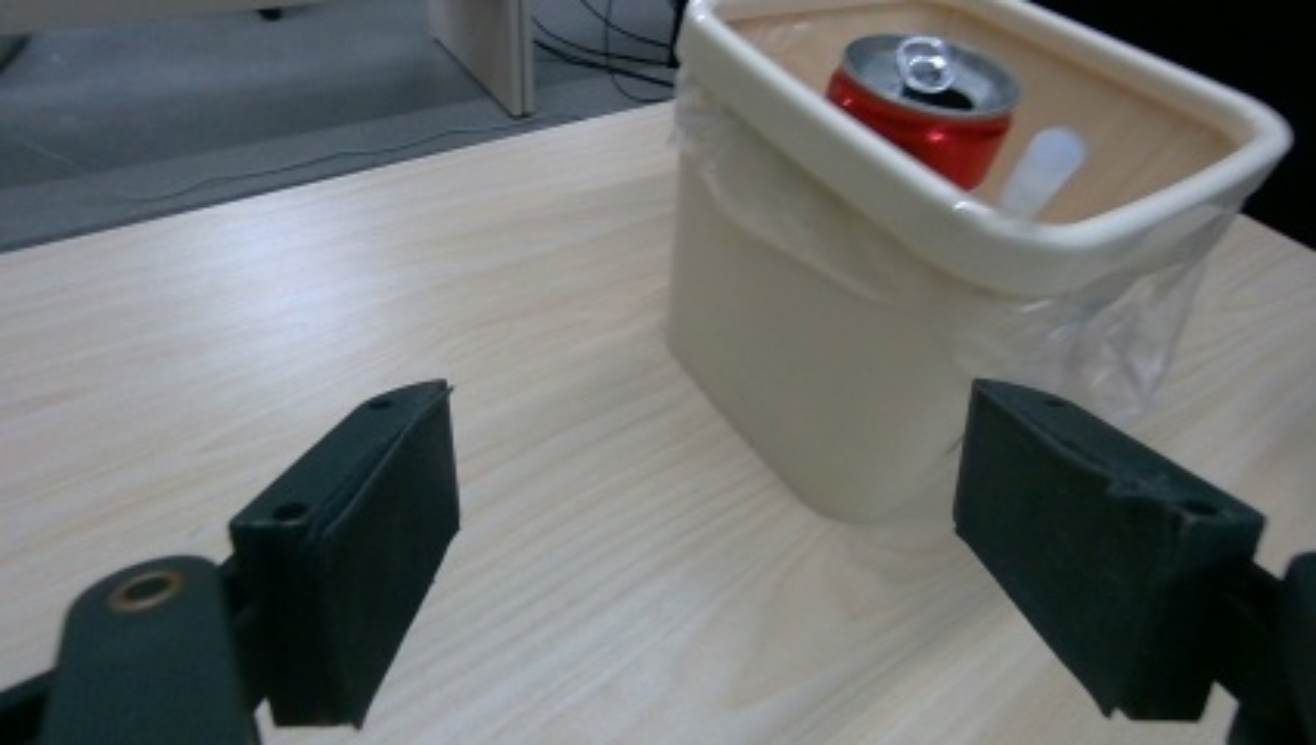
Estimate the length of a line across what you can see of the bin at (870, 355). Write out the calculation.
Actual span ≈ 18.5 cm
Edges: (675, 250), (1202, 274)
Span in the image = √((1202 - 675)² + (274 - 250)²) = 528 px
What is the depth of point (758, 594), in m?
0.247
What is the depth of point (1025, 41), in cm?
27.5
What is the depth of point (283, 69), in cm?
178.9
